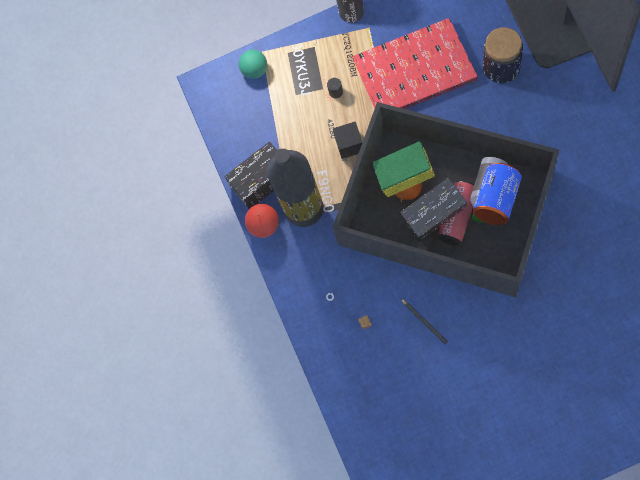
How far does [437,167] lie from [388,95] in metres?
0.203

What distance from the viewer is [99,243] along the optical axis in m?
3.033

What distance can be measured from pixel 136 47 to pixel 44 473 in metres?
1.290

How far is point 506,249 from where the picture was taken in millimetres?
2254

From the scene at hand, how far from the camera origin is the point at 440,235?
223.7 cm

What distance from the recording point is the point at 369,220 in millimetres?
2312

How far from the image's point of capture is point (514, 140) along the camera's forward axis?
2.203 metres

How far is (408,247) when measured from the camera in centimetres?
216.0

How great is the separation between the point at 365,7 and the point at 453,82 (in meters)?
0.295

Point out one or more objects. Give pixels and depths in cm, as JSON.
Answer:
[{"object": "block", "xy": [348, 139], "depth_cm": 232.1}, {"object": "cylinder", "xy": [335, 88], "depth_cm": 237.6}]

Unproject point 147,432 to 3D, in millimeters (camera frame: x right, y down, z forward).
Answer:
(-467, 522, 2847)

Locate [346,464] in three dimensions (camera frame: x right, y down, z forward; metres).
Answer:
(0.054, 0.461, 2.160)

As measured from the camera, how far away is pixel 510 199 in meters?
2.134

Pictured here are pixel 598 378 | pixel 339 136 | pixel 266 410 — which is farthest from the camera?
pixel 266 410

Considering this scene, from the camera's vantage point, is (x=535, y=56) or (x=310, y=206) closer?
(x=310, y=206)

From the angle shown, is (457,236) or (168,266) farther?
(168,266)

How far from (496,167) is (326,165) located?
0.408 m

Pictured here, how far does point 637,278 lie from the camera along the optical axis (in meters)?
2.203
